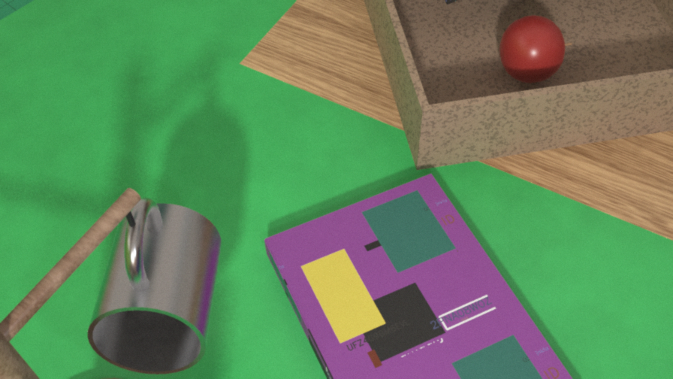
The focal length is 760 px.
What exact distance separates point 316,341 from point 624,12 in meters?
0.485

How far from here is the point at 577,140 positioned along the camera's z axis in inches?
26.80

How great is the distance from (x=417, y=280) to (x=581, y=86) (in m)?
0.212

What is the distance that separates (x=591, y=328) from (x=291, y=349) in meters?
0.227

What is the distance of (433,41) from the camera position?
765mm

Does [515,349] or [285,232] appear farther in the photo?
[285,232]

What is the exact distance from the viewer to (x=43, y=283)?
0.376m

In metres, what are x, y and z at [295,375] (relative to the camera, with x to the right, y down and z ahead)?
(-0.030, 0.136, 0.561)

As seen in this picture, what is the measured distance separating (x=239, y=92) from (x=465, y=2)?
0.846 feet

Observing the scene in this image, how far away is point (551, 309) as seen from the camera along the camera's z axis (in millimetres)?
589

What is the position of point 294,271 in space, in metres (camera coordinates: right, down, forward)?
(-0.033, 0.063, 0.588)

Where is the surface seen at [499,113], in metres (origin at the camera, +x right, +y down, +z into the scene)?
(0.134, -0.063, 0.630)

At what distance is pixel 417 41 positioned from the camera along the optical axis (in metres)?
0.766

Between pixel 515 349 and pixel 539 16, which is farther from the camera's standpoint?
pixel 539 16

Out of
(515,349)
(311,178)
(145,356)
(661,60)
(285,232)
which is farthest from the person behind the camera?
(661,60)

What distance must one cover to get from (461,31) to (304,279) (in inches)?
13.08

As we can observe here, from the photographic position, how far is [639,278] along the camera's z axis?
0.604 meters

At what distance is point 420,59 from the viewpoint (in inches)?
29.56

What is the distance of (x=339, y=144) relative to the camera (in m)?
0.692

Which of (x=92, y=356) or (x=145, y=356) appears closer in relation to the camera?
(x=145, y=356)

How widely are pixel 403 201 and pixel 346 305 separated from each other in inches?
4.16

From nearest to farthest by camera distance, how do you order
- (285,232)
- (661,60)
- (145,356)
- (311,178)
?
(145,356) < (285,232) < (311,178) < (661,60)

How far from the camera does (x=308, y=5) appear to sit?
806 millimetres
